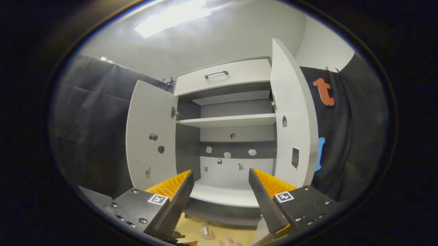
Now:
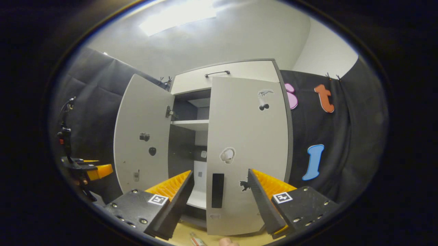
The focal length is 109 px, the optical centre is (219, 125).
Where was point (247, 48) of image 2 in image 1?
[246, 44]
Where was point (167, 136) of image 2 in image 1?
[174, 134]
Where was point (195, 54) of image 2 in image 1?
[195, 53]
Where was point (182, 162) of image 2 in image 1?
[189, 158]
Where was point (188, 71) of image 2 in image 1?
[188, 72]
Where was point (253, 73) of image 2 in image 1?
[250, 72]
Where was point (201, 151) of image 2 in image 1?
[206, 147]
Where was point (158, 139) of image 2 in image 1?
[165, 138]
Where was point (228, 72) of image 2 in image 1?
[226, 72]
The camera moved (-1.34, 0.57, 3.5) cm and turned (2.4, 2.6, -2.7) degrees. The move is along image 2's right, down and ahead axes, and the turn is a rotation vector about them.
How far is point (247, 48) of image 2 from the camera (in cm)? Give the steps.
In image 1: (246, 44)
Lens distortion: too large to triangulate
Depth by eye ≈ 118.5 cm
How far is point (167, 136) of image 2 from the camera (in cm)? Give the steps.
In image 1: (174, 134)
Lens distortion: too large to triangulate
Depth by eye ≈ 42.2 cm
